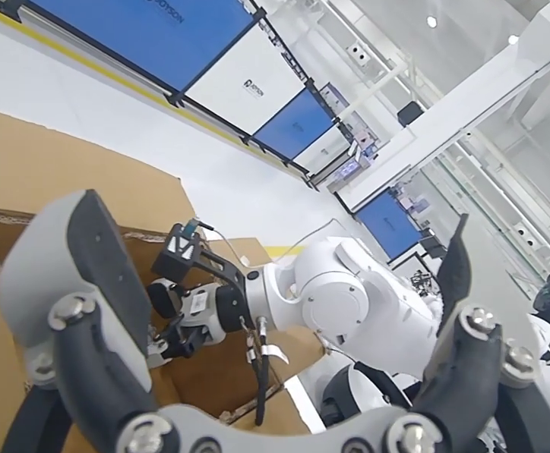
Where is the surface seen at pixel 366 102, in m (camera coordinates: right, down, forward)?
(1.654, -2.230, 6.366)

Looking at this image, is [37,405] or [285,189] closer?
[37,405]

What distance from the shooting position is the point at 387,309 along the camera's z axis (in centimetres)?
41.5

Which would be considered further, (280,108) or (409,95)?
(409,95)

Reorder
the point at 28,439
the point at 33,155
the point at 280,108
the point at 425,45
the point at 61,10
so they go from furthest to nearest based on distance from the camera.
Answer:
the point at 425,45, the point at 280,108, the point at 61,10, the point at 33,155, the point at 28,439

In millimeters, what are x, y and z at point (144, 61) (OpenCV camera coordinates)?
(-1020, -1294, 2739)

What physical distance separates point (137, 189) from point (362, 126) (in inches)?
248.91

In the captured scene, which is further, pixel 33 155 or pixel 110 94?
pixel 110 94

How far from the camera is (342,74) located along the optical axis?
6180mm

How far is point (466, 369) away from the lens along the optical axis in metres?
0.076

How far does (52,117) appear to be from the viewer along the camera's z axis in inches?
68.17

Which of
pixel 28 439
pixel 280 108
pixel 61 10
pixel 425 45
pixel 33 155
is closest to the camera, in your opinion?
pixel 28 439

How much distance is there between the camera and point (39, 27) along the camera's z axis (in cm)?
208.0

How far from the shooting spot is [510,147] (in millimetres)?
6325

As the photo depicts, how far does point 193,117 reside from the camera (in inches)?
135.63

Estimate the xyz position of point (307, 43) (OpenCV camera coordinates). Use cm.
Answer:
(55.8, -315.2, 600.6)

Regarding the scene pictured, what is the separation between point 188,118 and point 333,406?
2.629m

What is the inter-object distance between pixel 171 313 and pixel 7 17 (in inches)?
92.94

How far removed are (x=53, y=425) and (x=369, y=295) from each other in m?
0.374

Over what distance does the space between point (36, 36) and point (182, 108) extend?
1416mm

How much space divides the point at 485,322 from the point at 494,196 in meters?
7.633

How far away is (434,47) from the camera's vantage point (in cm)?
588.6

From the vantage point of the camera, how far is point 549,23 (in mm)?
3654
